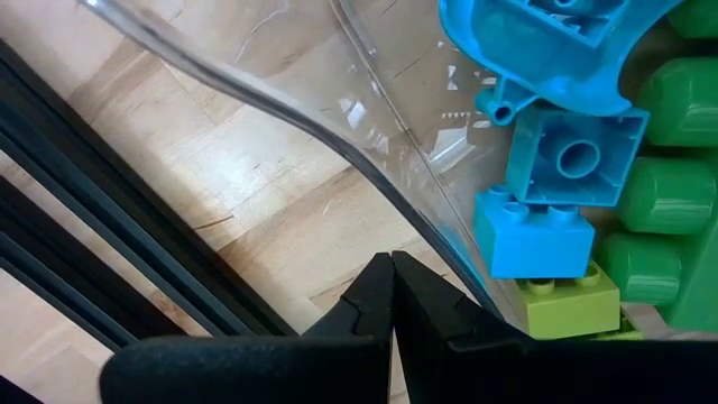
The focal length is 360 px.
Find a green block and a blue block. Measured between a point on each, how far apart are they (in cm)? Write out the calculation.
Green block: at (572, 306), depth ≈ 12.8 cm
Blue block: at (534, 239), depth ≈ 12.3 cm
Offset across the image ≈ 2.9 cm
Depth offset = 12.8 - 12.3 = 0.5 cm
Total distance = √(offset across the image² + depth offset²) = √(2.9² + 0.5²) = 2.9 cm
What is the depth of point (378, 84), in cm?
13.0
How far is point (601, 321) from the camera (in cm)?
13.1
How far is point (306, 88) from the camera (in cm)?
13.2
